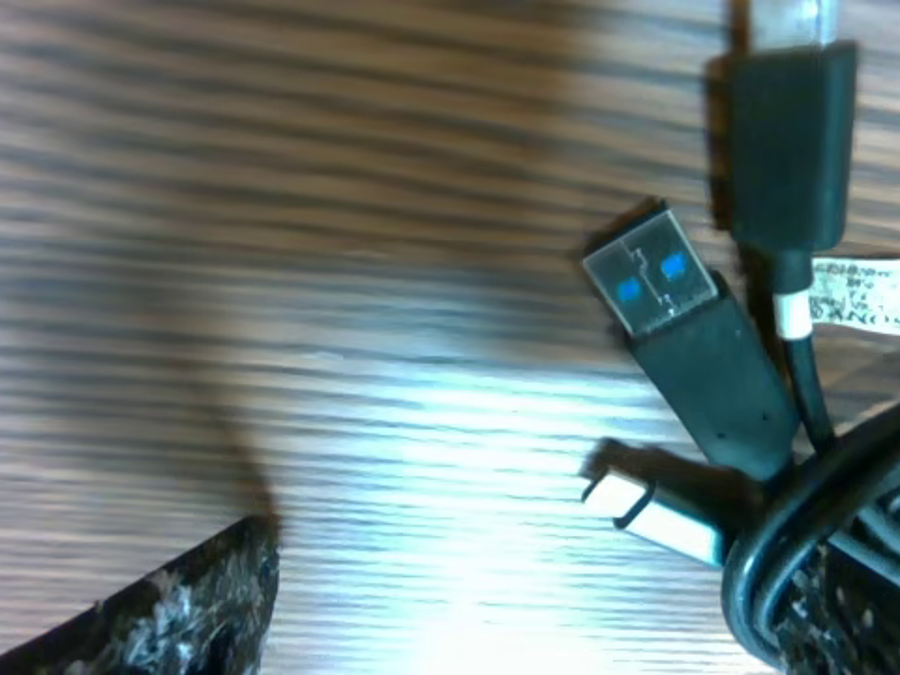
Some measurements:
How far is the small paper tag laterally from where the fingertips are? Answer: Around 4.9 cm to the right.
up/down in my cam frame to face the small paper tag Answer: Head up to aim at the small paper tag.
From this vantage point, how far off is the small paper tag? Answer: About 8.2 cm from the camera.
